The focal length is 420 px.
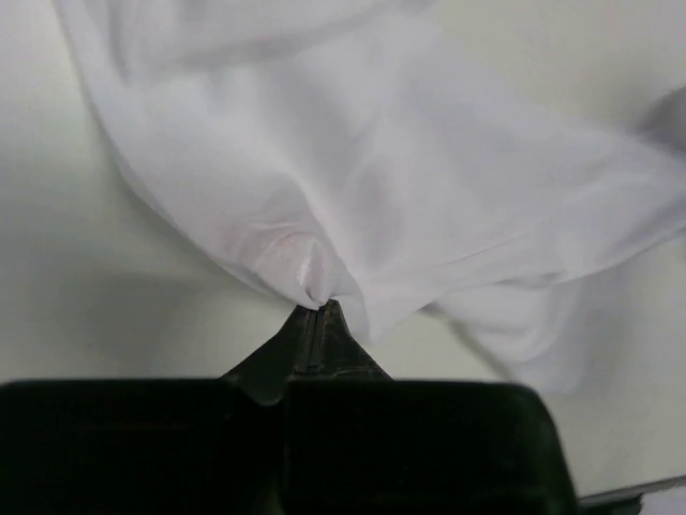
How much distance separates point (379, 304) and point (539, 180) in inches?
5.75

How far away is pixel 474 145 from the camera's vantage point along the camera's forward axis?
27.0 cm

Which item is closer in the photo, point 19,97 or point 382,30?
point 19,97

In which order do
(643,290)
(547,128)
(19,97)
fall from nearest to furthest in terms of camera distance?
(19,97)
(547,128)
(643,290)

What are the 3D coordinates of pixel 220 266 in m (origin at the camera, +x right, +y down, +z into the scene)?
(-0.061, 0.003, 0.223)

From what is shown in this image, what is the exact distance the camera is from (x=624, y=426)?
0.486 meters

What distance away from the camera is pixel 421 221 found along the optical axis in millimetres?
268

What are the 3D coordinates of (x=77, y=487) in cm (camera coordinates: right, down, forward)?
(-1.8, 1.6, 3.0)

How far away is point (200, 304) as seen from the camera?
0.225 metres

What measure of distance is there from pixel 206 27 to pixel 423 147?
137 millimetres

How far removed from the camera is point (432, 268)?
0.280 m

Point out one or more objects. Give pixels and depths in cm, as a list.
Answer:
- cloth [407, 193]: 25.9 cm

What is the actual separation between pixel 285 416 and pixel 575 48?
340 mm

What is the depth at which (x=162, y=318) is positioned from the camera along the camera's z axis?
0.218 m

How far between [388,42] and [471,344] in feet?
0.734

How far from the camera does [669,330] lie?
1.533ft

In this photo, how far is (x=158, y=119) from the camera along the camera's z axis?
7.66 inches

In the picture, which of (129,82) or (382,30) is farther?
(382,30)
